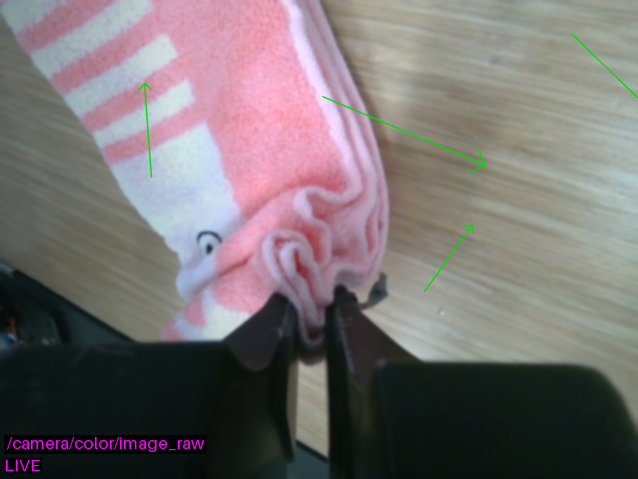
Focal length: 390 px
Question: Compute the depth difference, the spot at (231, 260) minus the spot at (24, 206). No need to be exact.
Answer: -6 inches

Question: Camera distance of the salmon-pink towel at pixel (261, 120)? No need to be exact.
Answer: 6 inches

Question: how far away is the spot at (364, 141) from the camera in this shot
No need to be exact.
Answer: 5 inches

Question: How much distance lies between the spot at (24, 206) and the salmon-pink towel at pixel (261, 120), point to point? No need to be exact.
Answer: 10 inches

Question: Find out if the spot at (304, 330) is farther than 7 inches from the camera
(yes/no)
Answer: no

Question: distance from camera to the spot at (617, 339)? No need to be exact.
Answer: 5 inches

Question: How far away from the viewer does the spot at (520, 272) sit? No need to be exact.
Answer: 6 inches

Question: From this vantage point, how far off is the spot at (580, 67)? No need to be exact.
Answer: 4 inches

